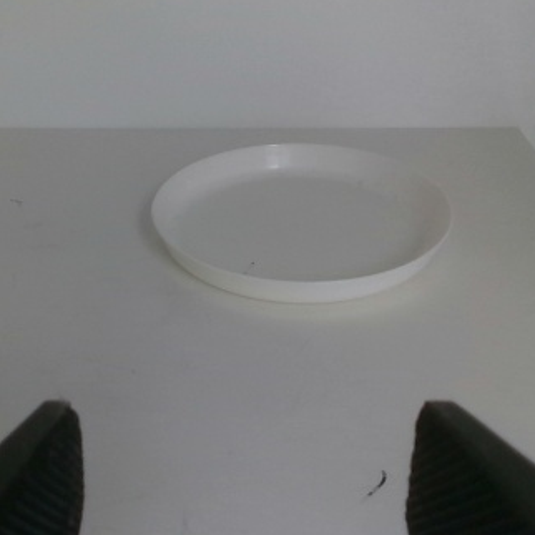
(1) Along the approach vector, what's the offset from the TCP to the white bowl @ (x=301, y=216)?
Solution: 369 mm.
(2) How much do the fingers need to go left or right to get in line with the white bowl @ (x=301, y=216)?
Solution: Right: 52 mm.
